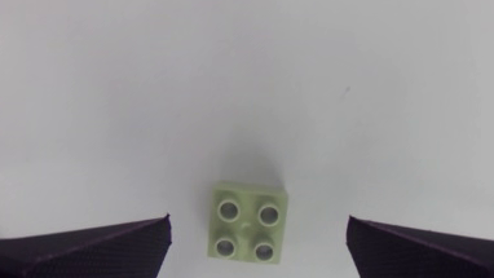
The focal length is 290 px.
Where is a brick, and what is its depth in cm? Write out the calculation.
Location: (250, 224)
Opposite edges: (211, 219), (284, 226)
Apparent span = √((284 − 211)² + (226 − 219)²) = 73 px
Real span ≈ 3.1 cm
Depth = focal length × real span ÷ apparent span = 290 × 3.1 ÷ 73 = 12.3 cm
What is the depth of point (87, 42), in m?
0.132
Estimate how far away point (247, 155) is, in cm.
13.8
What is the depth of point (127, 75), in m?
0.134
